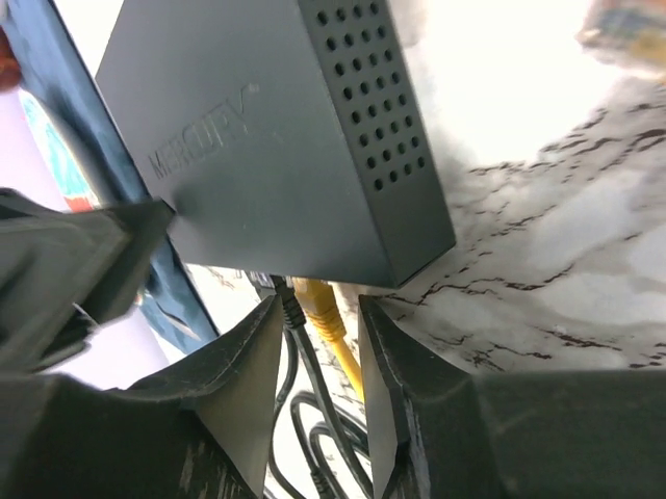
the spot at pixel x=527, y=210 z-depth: 8.8 centimeters
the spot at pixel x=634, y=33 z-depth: 6.2 centimeters
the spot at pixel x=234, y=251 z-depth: 15.5 centimeters
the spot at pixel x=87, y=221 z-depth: 15.4 centimeters
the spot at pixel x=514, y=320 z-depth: 10.4 centimeters
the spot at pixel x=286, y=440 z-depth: 33.0 centimeters
